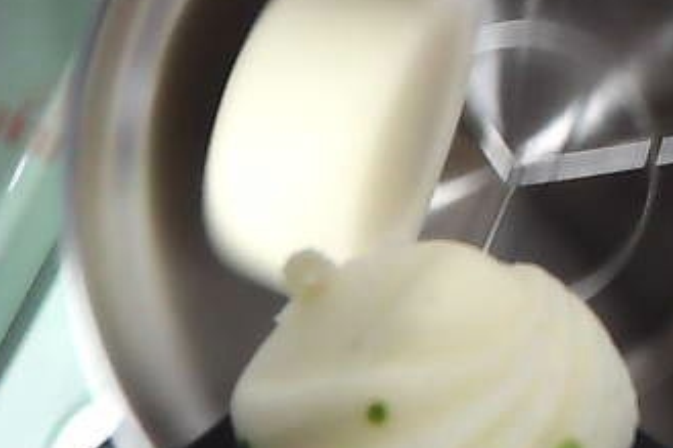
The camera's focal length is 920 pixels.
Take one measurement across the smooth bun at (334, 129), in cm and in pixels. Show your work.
Physical size: about 4.4 cm
Edge pixels: (223, 90), (443, 168)
Size in pixels = sqrt((443 - 223)^2 + (168 - 90)^2) = 233 px
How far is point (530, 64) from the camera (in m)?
0.24
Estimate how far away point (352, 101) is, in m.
0.16
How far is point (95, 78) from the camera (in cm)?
14.4
